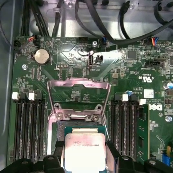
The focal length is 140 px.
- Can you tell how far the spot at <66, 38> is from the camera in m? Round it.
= 0.20
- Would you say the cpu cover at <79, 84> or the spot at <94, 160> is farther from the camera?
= cpu cover at <79, 84>
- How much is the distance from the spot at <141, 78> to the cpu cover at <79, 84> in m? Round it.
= 0.08
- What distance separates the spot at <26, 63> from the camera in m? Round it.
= 0.19
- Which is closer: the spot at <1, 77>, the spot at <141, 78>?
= spot at <1, 77>
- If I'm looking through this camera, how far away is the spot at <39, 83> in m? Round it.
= 0.19
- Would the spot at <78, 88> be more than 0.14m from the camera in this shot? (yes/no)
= yes
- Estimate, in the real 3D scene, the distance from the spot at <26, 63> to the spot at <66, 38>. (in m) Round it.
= 0.07
